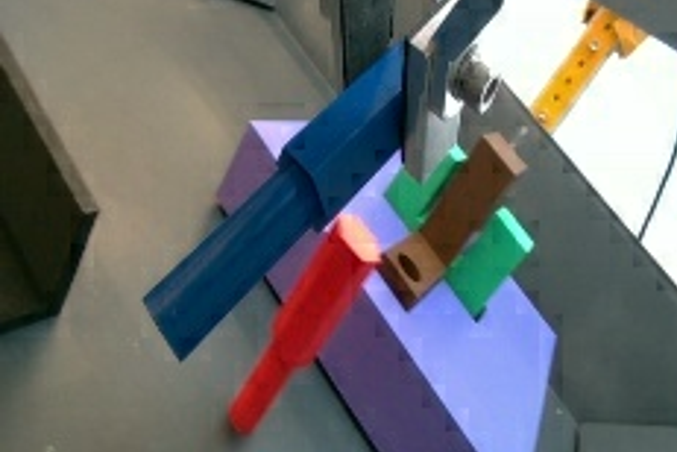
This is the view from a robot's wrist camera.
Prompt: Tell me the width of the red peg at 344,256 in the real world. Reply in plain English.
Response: A grasp on the red peg at 344,256 requires a jaw opening of about 22mm.

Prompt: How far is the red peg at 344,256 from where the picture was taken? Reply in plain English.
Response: Relative to the camera, the red peg at 344,256 sits at a depth of 182mm.

